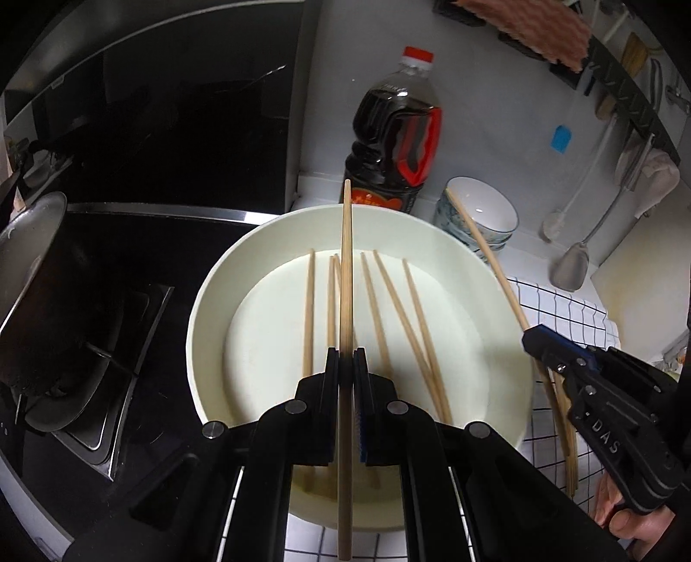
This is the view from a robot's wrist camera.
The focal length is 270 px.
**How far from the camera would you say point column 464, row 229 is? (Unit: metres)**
0.305 m

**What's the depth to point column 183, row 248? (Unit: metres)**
0.303 m

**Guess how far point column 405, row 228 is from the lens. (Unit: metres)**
0.285 m

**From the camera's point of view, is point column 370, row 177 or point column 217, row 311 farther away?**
point column 370, row 177

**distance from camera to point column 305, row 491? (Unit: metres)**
0.149 m

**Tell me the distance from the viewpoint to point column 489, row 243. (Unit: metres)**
0.302 m

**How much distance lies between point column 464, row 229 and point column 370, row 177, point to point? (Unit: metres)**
0.135 m

